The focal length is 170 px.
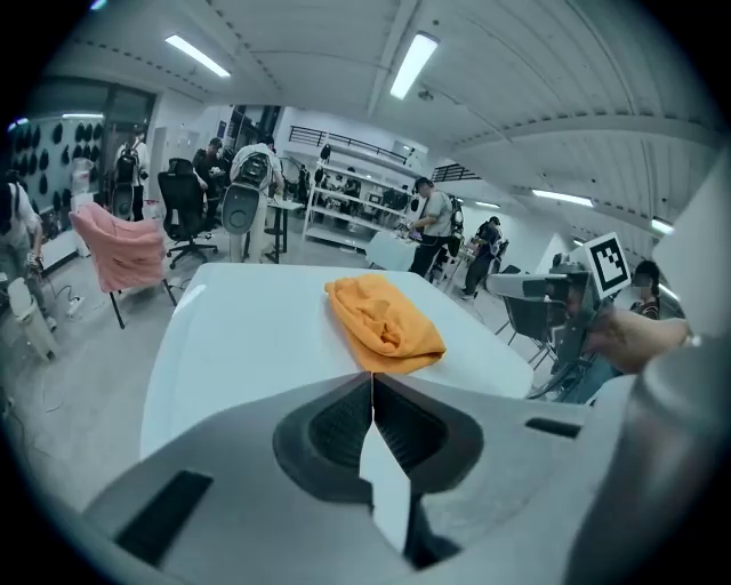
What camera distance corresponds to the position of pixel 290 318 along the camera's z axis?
306mm

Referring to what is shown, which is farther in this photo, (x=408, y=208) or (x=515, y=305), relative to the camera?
(x=408, y=208)

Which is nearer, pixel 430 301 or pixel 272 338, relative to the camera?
pixel 272 338

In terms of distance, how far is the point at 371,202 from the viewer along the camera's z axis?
2.983 m

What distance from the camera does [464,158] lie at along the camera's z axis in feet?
9.590

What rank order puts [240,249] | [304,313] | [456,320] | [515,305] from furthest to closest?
[240,249]
[456,320]
[304,313]
[515,305]

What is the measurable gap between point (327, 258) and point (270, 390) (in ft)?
8.683

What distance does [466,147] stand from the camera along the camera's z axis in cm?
242.0

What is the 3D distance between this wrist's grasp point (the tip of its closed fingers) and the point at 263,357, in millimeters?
194

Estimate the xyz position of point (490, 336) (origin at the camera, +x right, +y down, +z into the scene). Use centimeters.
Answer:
(39.1, 13.8, 46.6)

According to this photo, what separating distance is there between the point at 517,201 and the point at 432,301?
5.395 meters

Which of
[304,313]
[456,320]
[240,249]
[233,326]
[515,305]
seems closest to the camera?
[515,305]

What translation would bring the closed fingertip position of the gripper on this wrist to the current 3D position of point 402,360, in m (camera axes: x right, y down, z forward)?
(0.054, 0.063, 0.170)

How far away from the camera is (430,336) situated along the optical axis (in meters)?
0.298

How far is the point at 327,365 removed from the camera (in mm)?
245

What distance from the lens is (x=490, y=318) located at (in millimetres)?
2643

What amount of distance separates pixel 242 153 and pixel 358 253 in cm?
247.1

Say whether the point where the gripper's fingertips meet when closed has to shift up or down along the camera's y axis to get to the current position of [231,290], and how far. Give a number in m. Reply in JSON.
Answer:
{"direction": "up", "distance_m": 0.057}

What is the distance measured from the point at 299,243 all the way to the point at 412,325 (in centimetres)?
300.0

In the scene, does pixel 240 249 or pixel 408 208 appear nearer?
pixel 240 249

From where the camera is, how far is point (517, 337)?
2299 millimetres

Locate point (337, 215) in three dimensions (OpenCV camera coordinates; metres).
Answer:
(-0.521, -1.418, 2.999)

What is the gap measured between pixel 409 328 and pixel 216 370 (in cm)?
29.9

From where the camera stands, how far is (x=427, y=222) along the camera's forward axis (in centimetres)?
203.6

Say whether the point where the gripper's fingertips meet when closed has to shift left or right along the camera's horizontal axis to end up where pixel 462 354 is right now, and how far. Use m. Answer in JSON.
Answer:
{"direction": "right", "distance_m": 0.213}

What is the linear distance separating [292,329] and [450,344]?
0.346 metres

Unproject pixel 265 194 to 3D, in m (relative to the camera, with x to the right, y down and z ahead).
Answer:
(-0.991, -0.968, 1.438)
